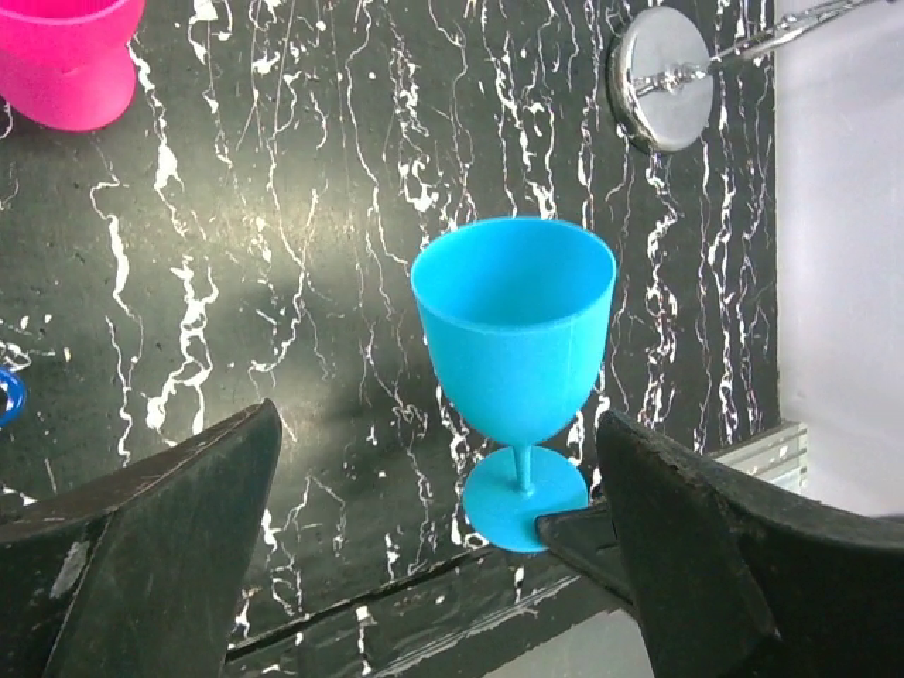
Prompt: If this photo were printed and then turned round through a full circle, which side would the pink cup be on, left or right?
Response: left

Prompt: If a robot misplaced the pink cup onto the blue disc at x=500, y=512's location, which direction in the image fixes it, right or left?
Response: left

